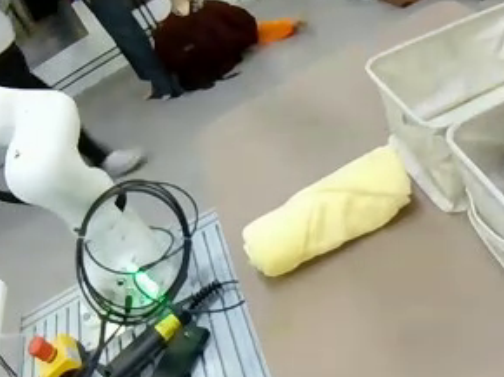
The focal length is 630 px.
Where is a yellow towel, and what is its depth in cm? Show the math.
Pixel: (365, 193)
Endpoints: (247, 254), (406, 174)
Span in the image = √((406 − 247)² + (254 − 174)²) = 178 px
Actual span ≈ 22.0 cm
Depth = focal length × actual span ÷ span in the image = 630 × 22.0 ÷ 178 = 77.9 cm
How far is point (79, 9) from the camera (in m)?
4.088
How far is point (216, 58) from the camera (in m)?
3.568
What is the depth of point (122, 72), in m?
4.380
